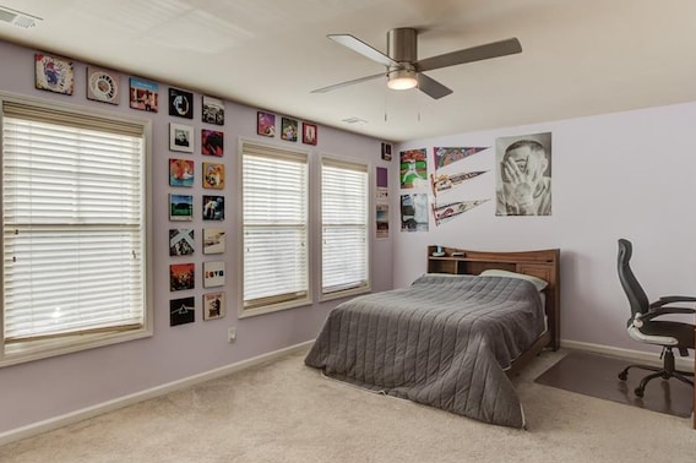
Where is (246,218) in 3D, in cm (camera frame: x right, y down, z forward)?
(-91, -11, 407)

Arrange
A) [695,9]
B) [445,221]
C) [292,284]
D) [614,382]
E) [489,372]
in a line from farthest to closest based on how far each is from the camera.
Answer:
[445,221]
[292,284]
[614,382]
[489,372]
[695,9]

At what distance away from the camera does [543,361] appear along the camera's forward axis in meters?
4.18

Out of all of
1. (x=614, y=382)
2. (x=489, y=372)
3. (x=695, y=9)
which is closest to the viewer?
(x=695, y=9)

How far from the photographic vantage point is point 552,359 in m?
4.26

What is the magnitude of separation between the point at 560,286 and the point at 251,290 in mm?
3068

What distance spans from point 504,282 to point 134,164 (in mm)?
3317

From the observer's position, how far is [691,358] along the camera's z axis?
409 centimetres

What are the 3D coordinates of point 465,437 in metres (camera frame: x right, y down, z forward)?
(0.69, 1.22, 2.73)

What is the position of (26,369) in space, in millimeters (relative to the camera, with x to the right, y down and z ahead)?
(-1929, 827, 2697)

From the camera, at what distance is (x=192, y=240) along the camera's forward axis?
3.58 metres

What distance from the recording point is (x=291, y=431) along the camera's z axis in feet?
9.15

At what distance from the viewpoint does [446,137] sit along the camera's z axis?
214 inches

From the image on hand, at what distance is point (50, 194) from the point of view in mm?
2830

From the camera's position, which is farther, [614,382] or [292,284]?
[292,284]

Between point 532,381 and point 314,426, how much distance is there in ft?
6.09

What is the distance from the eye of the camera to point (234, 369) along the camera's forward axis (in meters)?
3.89

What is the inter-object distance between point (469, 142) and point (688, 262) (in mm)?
2344

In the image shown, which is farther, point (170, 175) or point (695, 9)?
point (170, 175)

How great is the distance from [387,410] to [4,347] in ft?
7.81

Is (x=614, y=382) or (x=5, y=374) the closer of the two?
(x=5, y=374)

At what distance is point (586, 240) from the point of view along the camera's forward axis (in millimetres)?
4562

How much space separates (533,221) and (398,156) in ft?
6.04
